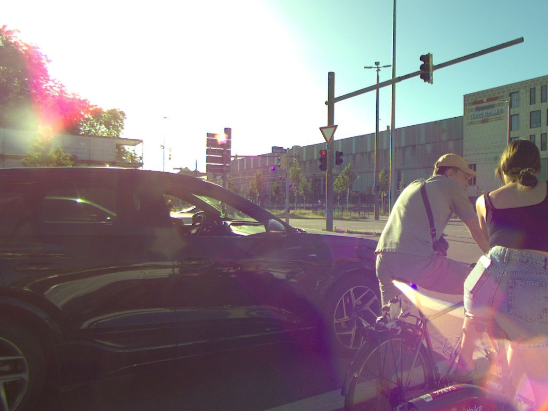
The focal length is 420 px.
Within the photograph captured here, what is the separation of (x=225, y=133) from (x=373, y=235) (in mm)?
31851

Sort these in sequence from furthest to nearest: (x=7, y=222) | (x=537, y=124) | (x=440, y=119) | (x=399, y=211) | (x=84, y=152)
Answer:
(x=440, y=119), (x=537, y=124), (x=84, y=152), (x=7, y=222), (x=399, y=211)

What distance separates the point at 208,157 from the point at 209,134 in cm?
175

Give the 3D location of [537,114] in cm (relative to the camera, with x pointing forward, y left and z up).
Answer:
(5999, -4014, 1340)

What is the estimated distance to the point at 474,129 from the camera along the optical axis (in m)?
69.1

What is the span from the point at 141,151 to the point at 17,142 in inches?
456

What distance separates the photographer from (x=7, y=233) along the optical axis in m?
2.80

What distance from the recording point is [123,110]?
227ft

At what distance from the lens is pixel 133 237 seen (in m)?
3.11

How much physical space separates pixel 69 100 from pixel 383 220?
5967 cm

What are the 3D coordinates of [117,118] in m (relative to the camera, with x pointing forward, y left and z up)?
(66.11, 23.80, 12.85)

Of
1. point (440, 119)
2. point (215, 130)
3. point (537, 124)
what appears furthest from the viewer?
point (440, 119)

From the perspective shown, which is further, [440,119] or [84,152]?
[440,119]

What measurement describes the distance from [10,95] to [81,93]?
14.3 meters

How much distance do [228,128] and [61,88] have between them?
30.1 m

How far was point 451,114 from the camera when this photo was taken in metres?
73.3

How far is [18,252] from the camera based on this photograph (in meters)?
2.70

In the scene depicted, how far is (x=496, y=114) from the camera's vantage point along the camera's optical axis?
6569 cm

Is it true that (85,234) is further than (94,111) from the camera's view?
No

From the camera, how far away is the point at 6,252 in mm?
2643

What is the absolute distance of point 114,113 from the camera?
66.1m

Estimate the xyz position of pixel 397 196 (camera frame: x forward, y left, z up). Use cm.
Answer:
(260, -79, 6)

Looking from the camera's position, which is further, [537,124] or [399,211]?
[537,124]
